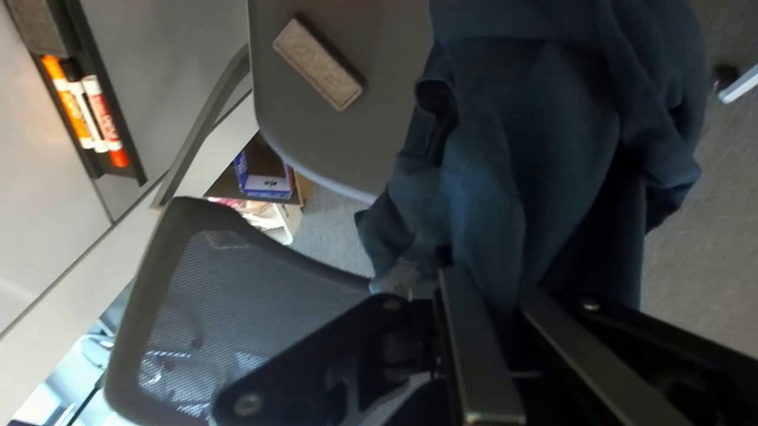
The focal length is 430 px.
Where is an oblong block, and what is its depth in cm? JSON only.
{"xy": [318, 65], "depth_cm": 58.2}
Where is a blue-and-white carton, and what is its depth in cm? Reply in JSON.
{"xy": [263, 178], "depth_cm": 150.2}
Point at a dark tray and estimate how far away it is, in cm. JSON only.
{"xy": [113, 105], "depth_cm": 52.5}
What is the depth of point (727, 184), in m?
1.326
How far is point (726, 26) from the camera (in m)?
1.084
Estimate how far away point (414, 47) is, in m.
0.570
